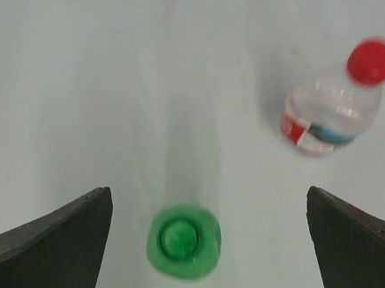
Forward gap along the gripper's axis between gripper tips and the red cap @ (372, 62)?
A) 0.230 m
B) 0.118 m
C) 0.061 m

B)

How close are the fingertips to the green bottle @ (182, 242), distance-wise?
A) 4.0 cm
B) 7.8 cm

B)

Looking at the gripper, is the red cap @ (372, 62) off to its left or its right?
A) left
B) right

B)

